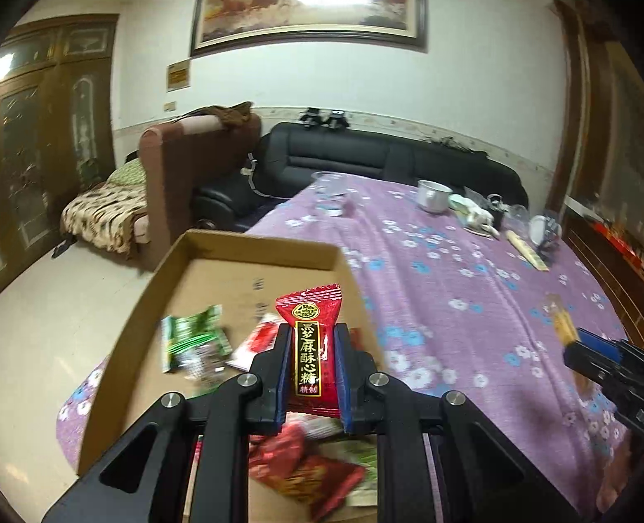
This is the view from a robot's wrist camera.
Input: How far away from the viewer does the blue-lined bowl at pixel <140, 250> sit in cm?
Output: This photo doesn't show any blue-lined bowl.
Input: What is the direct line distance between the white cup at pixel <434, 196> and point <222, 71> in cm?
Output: The 3D distance between the white cup at pixel <434, 196> and point <222, 71> comes to 205.5 cm.
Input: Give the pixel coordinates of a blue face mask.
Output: I can't spot any blue face mask.
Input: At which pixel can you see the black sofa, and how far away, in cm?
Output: <386, 163>, 145.3 cm
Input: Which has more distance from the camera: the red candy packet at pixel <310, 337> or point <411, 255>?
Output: Comparing the red candy packet at pixel <310, 337> and point <411, 255>, the more distant object is point <411, 255>.
